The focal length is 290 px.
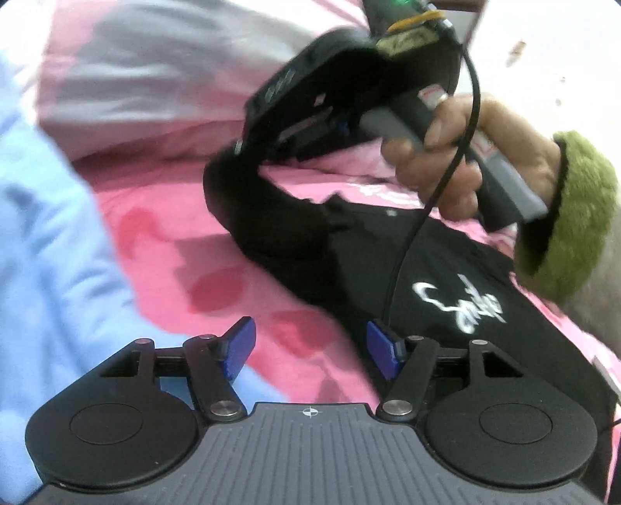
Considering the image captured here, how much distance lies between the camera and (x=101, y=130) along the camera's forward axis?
0.666 feet

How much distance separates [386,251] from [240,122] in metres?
0.254

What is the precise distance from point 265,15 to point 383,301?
30.9cm

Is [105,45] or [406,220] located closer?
[105,45]

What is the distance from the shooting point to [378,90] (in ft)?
0.429

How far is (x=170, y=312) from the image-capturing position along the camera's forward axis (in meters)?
0.173

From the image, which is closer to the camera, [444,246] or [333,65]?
[333,65]

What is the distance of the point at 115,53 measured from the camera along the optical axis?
16.0cm

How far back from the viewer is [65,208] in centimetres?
9.6

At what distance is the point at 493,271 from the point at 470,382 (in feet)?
1.560

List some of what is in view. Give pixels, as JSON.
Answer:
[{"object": "light-blue cloth", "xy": [39, 233]}]

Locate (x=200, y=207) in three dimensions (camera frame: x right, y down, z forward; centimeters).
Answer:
(-11.6, -4.8, 28.3)

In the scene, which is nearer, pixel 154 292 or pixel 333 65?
pixel 333 65

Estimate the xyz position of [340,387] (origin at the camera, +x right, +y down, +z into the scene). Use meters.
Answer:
(0.017, 0.084, 0.169)

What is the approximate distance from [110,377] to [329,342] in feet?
0.515

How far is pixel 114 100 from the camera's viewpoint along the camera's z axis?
189 mm

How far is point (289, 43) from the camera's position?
0.844 feet

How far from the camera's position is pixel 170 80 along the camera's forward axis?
0.215m
